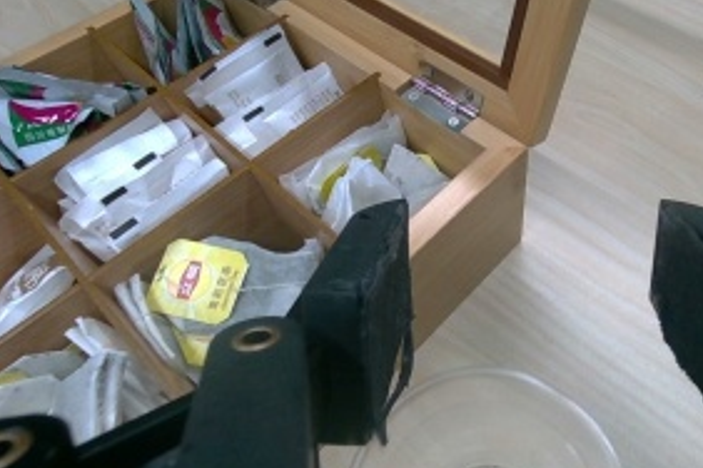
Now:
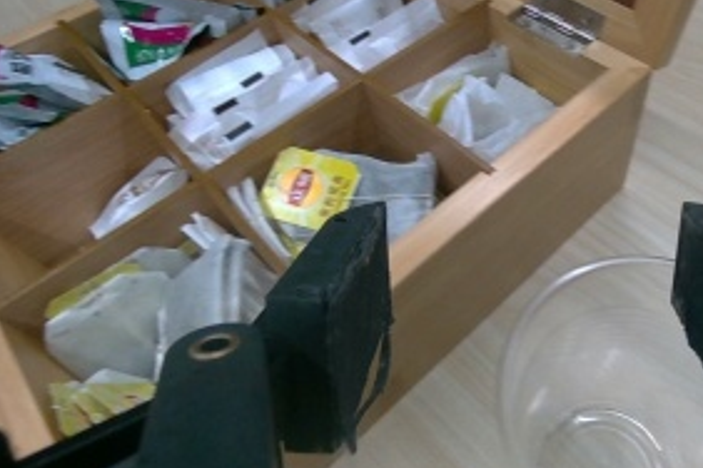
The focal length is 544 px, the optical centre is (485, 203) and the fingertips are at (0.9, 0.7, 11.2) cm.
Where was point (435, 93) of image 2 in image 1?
[325, 172]
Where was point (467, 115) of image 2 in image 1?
[349, 203]
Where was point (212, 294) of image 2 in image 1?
[87, 413]
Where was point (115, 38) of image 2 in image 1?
[1, 117]
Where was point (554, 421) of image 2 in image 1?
out of view
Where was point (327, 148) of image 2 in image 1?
[218, 235]
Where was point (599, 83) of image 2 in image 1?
[478, 163]
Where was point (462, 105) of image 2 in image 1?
[344, 193]
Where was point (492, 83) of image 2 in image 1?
[381, 160]
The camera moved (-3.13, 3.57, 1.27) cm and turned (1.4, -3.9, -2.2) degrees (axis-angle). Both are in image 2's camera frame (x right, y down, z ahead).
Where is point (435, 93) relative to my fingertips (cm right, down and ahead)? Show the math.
Match in image 1: (325, 172)
Lens distortion: small
Corrected for the turn = (325, 172) rotated by (-1.4, 3.9, 2.2) degrees = (366, 180)
Shift in y = 180 − 93 = 87 px
Pixels from centre = 180 − 203 = -23 px
Depth = (focal length × move down − pixels from centre × move ahead) ÷ shift = (544 × 3.57 − (-23) × 1.27) ÷ 87 = (1942.08 − (-29.21)) ÷ 87 = 1971.29 ÷ 87 = 22.7 cm
Right of the camera = (x − centre x) × depth ÷ focal length = (435 − 485) × 22.7 ÷ 544 = -2.1 cm
Down from the camera = (y − centre y) × depth ÷ focal length = (93 − 203) × 22.7 ÷ 544 = -4.6 cm
From the fingertips = (right, down, depth) − fingertips = (-2.1, -4.6, 22.7) − (0.9, 0.7, 11.2) = (-3.0, -5.3, 11.5) cm
Between the fingers? no
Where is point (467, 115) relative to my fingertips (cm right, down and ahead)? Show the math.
Match in image 1: (349, 203)
Lens distortion: small
Corrected for the turn = (349, 203) rotated by (-1.4, 3.9, 2.2) degrees = (388, 212)
Shift in y = 212 − 115 = 97 px
Pixels from centre = 212 − 203 = 9 px
Depth = (focal length × move down − pixels from centre × move ahead) ÷ shift = (544 × 3.57 − 9 × 1.27) ÷ 97 = (1942.08 − 11.43) ÷ 97 = 1930.65 ÷ 97 = 19.9 cm
Right of the camera = (x − centre x) × depth ÷ focal length = (467 − 485) × 19.9 ÷ 544 = -0.7 cm
Down from the camera = (y − centre y) × depth ÷ focal length = (115 − 203) × 19.9 ÷ 544 = -3.2 cm
From the fingertips = (right, down, depth) − fingertips = (-0.7, -3.2, 19.9) − (0.9, 0.7, 11.2) = (-1.6, -3.9, 8.7) cm
Between the fingers? no
